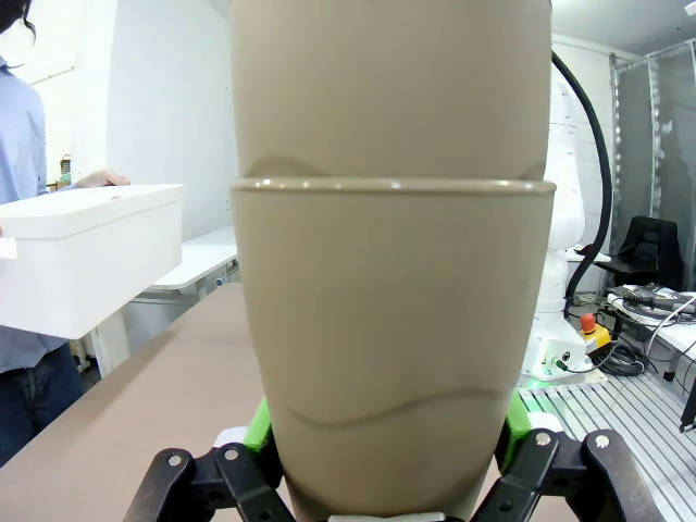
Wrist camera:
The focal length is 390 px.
the point at 144,385 camera distance:
0.50 m
which farther the point at 432,435 or the point at 665,273:
the point at 665,273
the point at 189,190 rearward offset from the point at 107,134:
0.96 m
the point at 141,70 depth (from camera):
1.78 m
